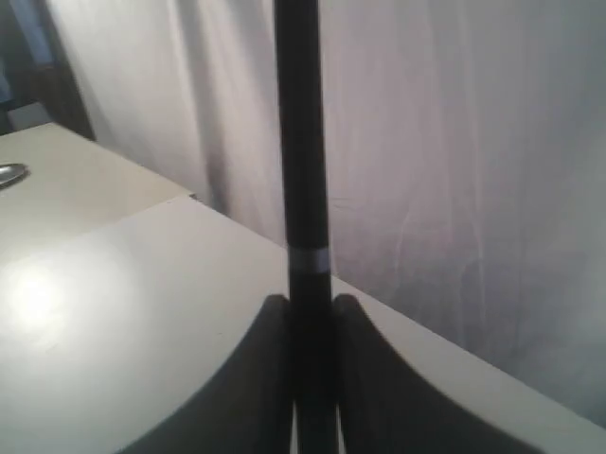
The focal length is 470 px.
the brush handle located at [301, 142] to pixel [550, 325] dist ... 589 millimetres.
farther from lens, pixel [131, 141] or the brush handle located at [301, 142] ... Pixel [131, 141].
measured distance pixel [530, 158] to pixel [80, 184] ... 1175 millimetres.
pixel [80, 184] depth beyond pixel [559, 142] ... 816 millimetres.
